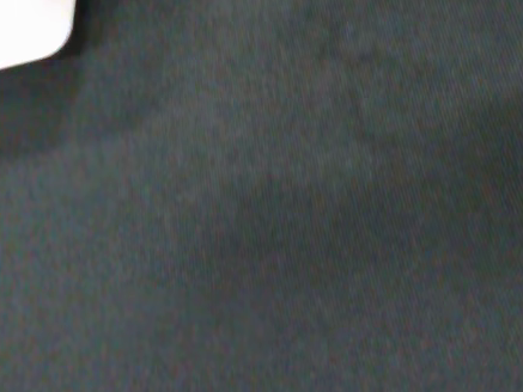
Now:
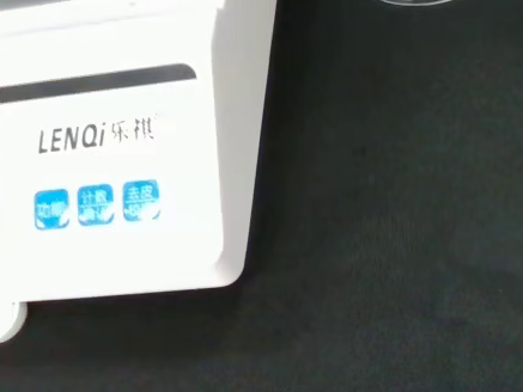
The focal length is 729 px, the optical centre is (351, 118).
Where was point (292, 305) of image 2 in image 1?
[146, 77]
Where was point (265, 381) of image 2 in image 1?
[115, 175]
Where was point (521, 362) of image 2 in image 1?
[449, 96]
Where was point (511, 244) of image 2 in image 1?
out of view
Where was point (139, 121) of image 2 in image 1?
out of view
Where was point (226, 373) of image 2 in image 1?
[65, 172]
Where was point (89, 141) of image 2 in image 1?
out of view
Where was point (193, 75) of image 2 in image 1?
out of view
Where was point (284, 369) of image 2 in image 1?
[139, 156]
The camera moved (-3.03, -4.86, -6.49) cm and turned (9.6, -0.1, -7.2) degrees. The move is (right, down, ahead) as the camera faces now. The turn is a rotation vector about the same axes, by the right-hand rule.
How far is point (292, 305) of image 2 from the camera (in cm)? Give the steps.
In image 1: (146, 77)
Lens distortion: small
Without the rotation = (146, 77) rotated by (-9.6, 0.1, 7.2) degrees = (146, 174)
Shift in x = 146 - 292 = -146 px
Pixels from centre = 146 - 351 = -205 px
Depth = (focal length * move right - pixels from centre * move ahead) / shift = (729 * (-3.03) - (-205) * (-6.49)) / (-146) = (-2208.87 - 1330.45) / (-146) = -3539.32 / (-146) = 24.2 cm
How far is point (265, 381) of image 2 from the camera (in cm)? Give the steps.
In image 1: (115, 175)
Lens distortion: small
Without the rotation = (115, 175) rotated by (-9.6, 0.1, 7.2) degrees = (98, 269)
Shift in x = 98 - 265 = -167 px
Pixels from centre = 98 - 351 = -253 px
Depth = (focal length * move right - pixels from centre * move ahead) / shift = (729 * (-3.03) - (-253) * (-6.49)) / (-167) = (-2208.87 - 1641.97) / (-167) = -3850.84 / (-167) = 23.1 cm
